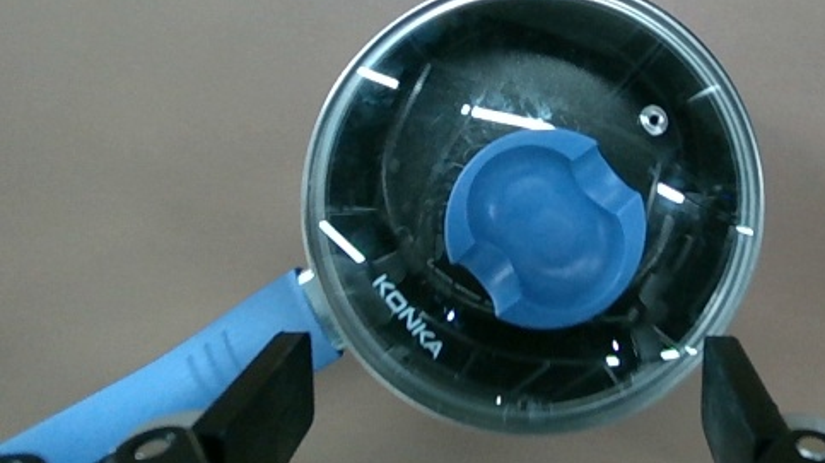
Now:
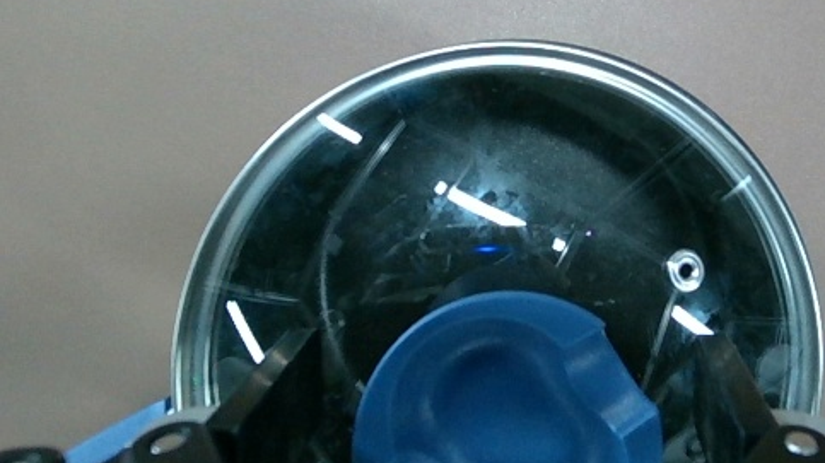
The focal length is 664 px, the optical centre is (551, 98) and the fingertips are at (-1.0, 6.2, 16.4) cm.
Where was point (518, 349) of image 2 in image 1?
[544, 163]
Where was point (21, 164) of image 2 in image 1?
[138, 131]
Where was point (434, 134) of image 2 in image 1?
[455, 68]
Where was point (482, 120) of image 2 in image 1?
[492, 52]
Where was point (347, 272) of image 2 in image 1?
[406, 184]
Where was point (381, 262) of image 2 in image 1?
[430, 176]
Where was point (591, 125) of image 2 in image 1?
[579, 47]
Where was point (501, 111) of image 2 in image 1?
[506, 43]
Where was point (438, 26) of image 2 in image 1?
out of view
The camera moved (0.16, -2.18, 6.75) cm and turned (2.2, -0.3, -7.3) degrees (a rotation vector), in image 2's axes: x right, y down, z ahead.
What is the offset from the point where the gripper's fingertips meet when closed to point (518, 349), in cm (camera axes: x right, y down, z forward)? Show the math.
Match in image 1: (544, 163)
Lens distortion: small
With the camera's turn undone = (544, 163) rotated by (-2.2, 0.3, 7.3) degrees = (538, 188)
Parallax in y = 188 - 349 = -161 px
Pixels from centre = 188 - 98 = 90 px
Depth = (focal length × move down - pixels from centre × move ahead) / parallax = (664 × (-2.18) - 90 × 6.75) / (-161) = (-1447.52 - 607.5) / (-161) = -2055.02 / (-161) = 12.8 cm
Right of the camera = (x - centre x) × depth / focal length = (518 - 551) × 12.8 / 664 = -0.6 cm
Down from the camera = (y - centre y) × depth / focal length = (349 - 98) × 12.8 / 664 = 4.8 cm
From the fingertips = (right, down, depth) - fingertips = (-0.6, 4.8, 12.8) - (-1.0, 6.2, 16.4) = (0.4, -1.4, -3.6) cm
Would closing now pinch that exact spot? maybe
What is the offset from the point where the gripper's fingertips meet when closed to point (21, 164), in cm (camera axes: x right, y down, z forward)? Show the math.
Match in image 1: (138, 131)
Lens distortion: small
With the camera's turn undone = (138, 131) rotated by (-2.2, 0.3, 7.3) degrees = (140, 104)
Parallax in x = 140 - 21 = 119 px
Pixels from centre = 140 - 551 = -411 px
Depth = (focal length × move right - pixels from centre × move ahead) / parallax = (664 × 0.16 - (-411) × 6.75) / 119 = (106.24 - (-2774.25)) / 119 = 2880.49 / 119 = 24.2 cm
Right of the camera ≈ -19.6 cm
Down from the camera ≈ 2.5 cm
From the fingertips = (right, down, depth) - fingertips = (-19.6, 2.5, 24.2) - (-1.0, 6.2, 16.4) = (-18.6, -3.7, 7.8) cm
Would closing now pinch that exact spot? no
